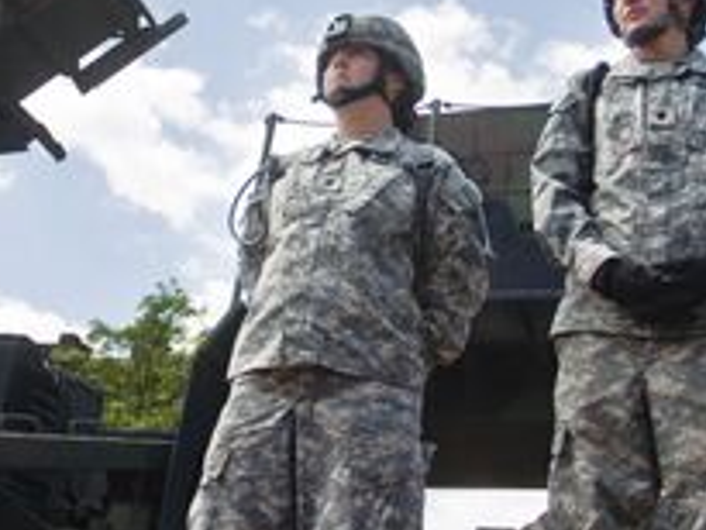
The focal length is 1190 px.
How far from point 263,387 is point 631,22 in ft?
4.40

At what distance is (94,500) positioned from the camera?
16.6 ft

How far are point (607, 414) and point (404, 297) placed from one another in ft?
2.06

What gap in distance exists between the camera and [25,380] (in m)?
5.37

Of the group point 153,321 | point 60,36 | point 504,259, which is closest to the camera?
point 504,259

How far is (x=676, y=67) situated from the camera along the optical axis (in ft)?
9.83

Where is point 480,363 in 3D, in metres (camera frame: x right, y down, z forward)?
(0.51, 0.38, 4.75)

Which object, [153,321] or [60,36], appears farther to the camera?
[153,321]

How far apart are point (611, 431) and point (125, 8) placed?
560cm

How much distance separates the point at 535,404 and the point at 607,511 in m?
2.20

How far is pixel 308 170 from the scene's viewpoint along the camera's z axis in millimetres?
3249

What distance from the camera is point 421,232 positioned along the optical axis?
315 cm

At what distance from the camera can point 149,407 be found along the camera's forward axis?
16.5 metres

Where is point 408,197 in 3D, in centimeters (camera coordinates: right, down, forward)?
(15, -18, 311)

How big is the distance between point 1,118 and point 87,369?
31.5 feet

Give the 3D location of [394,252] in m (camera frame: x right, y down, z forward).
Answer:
(0.11, -0.03, 3.06)

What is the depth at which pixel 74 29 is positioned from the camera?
24.3 ft

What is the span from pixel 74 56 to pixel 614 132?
5265 millimetres

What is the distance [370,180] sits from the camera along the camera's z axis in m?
3.12

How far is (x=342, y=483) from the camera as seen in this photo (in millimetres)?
2676

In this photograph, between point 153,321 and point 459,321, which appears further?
point 153,321

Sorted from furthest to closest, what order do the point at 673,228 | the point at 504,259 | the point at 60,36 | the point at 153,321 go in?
the point at 153,321, the point at 60,36, the point at 504,259, the point at 673,228
